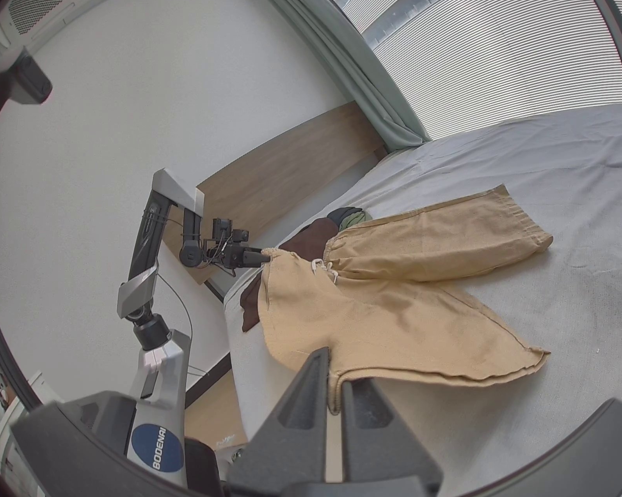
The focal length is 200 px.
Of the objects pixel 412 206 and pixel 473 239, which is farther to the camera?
pixel 412 206

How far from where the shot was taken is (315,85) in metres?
1.132

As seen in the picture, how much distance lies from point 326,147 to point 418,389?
4.141 feet

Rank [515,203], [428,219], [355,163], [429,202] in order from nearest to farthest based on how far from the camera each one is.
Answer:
1. [515,203]
2. [428,219]
3. [429,202]
4. [355,163]

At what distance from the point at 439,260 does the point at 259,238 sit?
36.60 inches

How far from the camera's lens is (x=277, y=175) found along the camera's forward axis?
106.7cm

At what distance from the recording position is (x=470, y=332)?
169 mm

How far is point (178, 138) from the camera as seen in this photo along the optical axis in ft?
2.897

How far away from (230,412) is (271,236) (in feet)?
3.184

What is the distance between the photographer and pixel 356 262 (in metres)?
0.407

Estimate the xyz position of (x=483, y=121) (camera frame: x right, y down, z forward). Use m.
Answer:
(0.932, -0.707, 0.754)

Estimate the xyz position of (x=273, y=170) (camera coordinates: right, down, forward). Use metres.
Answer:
(-0.210, -0.421, 1.058)

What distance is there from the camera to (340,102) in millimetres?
1209

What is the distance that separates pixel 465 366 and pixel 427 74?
1.388 m

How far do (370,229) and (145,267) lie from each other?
567 millimetres

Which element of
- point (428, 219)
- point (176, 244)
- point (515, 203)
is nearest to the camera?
point (515, 203)

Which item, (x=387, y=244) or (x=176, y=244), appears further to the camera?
(x=176, y=244)

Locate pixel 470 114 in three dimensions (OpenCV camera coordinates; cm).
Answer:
(87.5, -75.8, 78.8)

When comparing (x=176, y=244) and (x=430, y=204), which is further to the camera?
(x=176, y=244)

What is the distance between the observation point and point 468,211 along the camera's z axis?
339 mm

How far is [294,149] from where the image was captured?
3.591 feet

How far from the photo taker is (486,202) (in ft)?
1.061

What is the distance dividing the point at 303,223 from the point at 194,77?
1.080 metres
